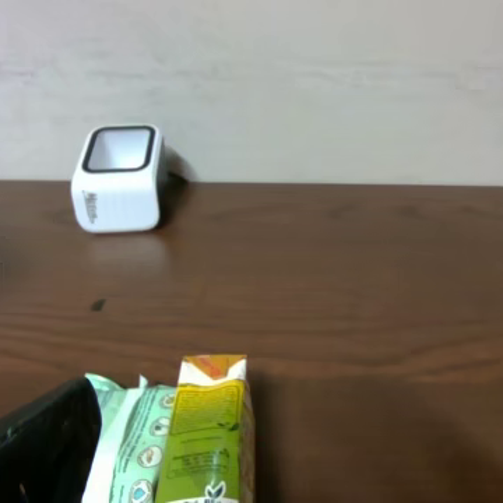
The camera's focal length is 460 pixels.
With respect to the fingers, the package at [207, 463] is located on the left.
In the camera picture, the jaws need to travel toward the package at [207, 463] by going down.
